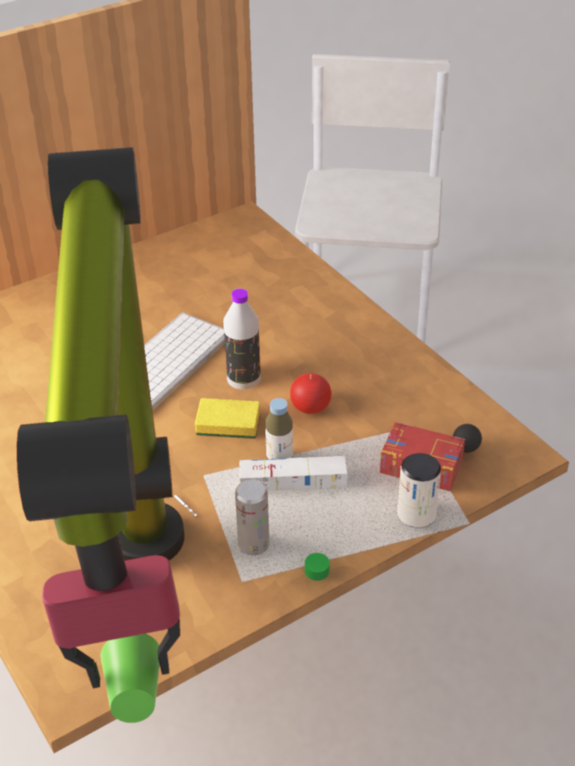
Comparing point (111, 69) and the can located at (418, 490), the more distant object is point (111, 69).
The cylinder located at (317, 566) appears at a camera distance of 5.9 feet.
The bottle located at (279, 431) has a depth from the camera of 6.4 feet.
Relative to the camera, point (254, 304) sits at a depth of 7.8 feet.
Point (148, 485) appears at a camera distance of 5.7 feet.
The distance from the camera to point (256, 614) is 5.8 feet.
Point (57, 567) is at a depth of 6.0 feet.
